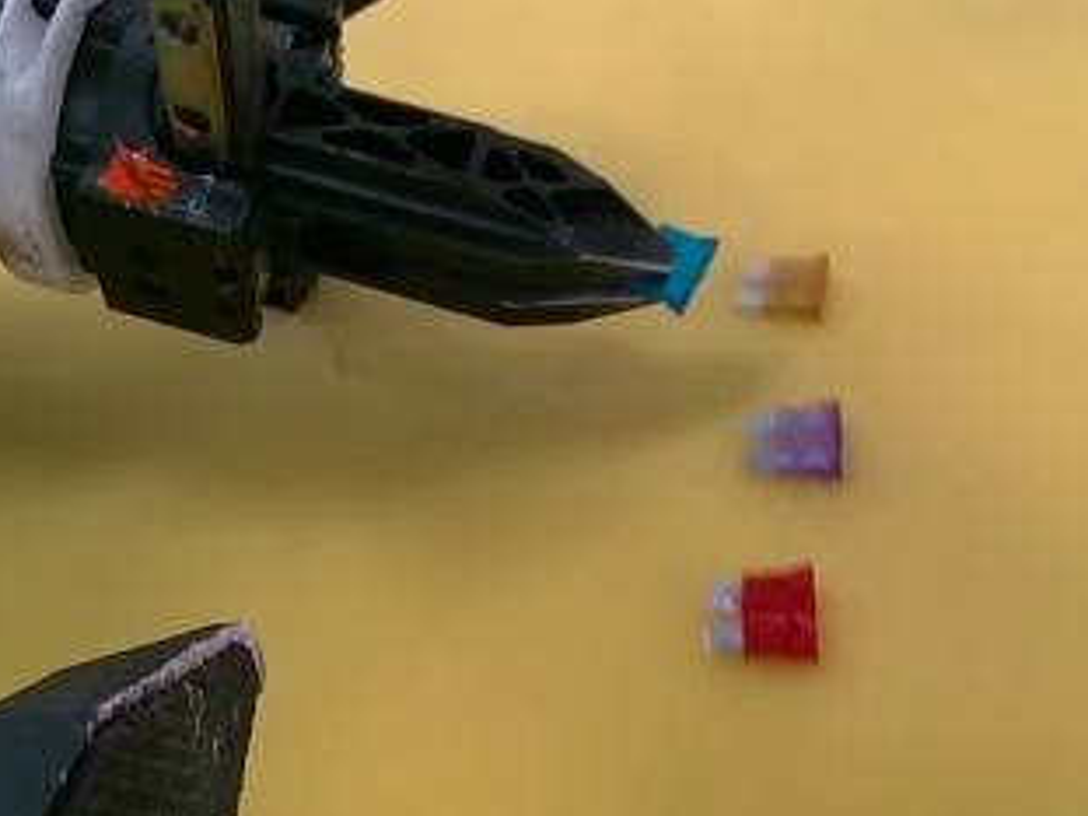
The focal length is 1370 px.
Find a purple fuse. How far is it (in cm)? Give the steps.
Pixel: (799, 439)
Edge pixels: (750, 439), (841, 439)
Size in pixels = 841 - 750 = 91 px
True size ≈ 1.8 cm
Distance from the camera = focal length · true size / size in pixels = 1370 · 1.8 / 91 = 27.1 cm
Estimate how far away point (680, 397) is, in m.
0.280
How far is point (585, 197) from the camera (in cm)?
26.2
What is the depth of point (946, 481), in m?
0.260
